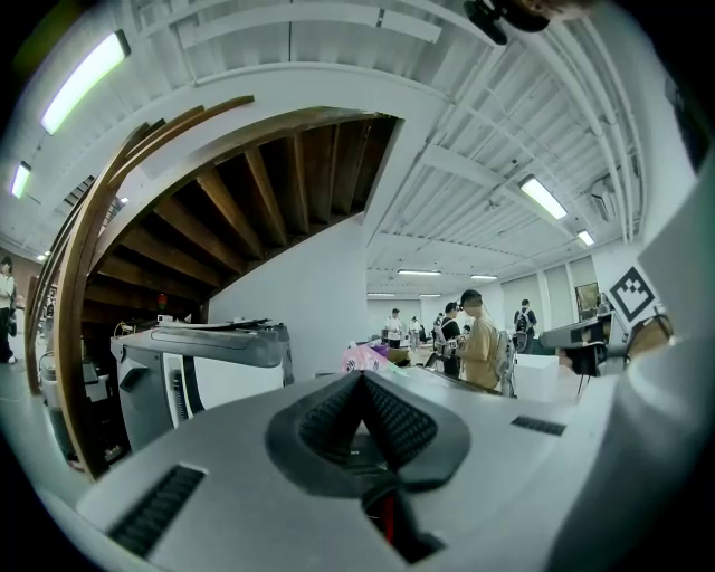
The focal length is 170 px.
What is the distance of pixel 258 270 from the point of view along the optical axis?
163.8 cm

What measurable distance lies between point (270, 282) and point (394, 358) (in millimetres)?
1430

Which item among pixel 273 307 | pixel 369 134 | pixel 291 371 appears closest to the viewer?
pixel 369 134

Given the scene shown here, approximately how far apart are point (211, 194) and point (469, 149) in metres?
2.04

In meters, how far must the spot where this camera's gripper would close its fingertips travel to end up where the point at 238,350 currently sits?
0.54

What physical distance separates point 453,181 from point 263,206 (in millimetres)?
1939

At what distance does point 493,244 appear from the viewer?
9.602 ft

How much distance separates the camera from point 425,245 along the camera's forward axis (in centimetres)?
306.0

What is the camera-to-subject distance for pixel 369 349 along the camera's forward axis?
62.4 cm

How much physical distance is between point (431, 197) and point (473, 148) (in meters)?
0.80

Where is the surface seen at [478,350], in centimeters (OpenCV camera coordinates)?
(99.5, 50.9, 115.6)

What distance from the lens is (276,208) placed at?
1226 mm

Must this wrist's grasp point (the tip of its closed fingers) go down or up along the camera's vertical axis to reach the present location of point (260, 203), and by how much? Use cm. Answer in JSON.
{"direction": "up", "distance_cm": 64.8}

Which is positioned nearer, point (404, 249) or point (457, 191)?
point (457, 191)

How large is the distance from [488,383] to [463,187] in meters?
2.09

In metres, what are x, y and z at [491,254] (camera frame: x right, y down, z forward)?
(3.102, -0.791, 3.259)

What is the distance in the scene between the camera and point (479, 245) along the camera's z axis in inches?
118.70

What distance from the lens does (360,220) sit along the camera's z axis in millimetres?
2073

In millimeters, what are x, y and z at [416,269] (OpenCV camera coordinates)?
(1487, -464, 4089)

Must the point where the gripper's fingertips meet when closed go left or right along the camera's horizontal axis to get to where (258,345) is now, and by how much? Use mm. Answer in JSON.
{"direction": "left", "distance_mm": 361}

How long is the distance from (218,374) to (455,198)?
8.616 feet

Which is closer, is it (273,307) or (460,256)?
(273,307)

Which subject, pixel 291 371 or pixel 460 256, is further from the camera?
pixel 460 256

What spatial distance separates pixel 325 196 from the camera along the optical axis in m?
1.41

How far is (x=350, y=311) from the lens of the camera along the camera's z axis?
187.9 cm

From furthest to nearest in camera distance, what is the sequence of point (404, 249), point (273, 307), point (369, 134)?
point (404, 249), point (273, 307), point (369, 134)

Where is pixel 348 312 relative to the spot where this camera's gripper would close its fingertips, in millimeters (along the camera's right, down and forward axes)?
(-111, 218, 1759)
